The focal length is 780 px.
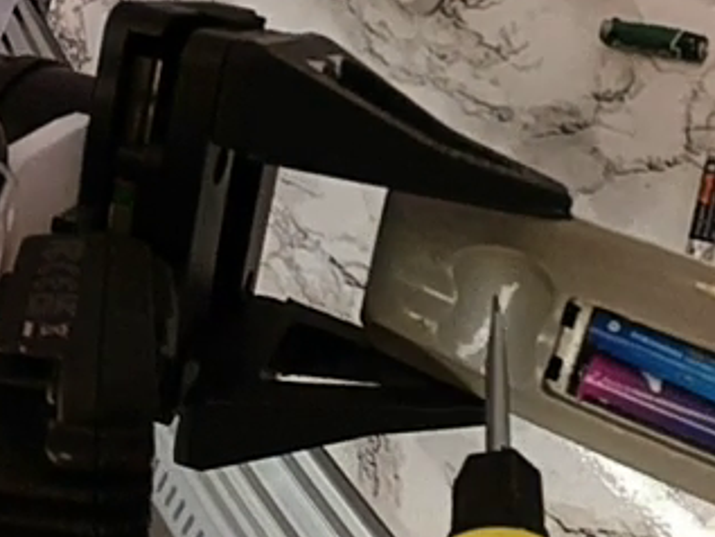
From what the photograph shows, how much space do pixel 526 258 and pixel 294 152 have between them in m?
0.055

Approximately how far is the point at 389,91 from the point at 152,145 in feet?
0.199

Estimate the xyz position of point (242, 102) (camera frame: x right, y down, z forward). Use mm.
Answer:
(-23, -32, 148)

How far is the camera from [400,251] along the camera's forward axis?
185mm

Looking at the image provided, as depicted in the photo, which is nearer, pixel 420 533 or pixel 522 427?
pixel 522 427

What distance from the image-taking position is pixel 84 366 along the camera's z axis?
8.7 cm

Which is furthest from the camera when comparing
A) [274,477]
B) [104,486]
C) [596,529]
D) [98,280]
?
[274,477]

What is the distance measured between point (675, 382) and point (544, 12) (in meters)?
0.202

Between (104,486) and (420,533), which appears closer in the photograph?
(104,486)

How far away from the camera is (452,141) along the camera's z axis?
0.173 metres

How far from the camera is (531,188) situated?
0.163m

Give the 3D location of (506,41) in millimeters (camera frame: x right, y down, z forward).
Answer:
(62, -96, 316)

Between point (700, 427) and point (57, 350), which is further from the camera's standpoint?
point (700, 427)

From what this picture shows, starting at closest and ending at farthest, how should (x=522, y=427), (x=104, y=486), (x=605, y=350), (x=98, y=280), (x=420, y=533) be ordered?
(x=104, y=486)
(x=98, y=280)
(x=605, y=350)
(x=522, y=427)
(x=420, y=533)

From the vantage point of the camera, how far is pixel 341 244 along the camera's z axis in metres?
0.370

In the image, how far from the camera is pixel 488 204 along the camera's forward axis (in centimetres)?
16.3

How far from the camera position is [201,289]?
17.1 centimetres

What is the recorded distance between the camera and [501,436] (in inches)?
4.70

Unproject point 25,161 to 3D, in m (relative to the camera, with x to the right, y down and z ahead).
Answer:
(-0.059, -0.018, 0.128)

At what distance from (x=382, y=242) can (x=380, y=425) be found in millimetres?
44

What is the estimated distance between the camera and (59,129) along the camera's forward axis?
14.3cm

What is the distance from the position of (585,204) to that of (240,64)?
181mm

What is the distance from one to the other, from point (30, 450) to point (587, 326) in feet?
0.378
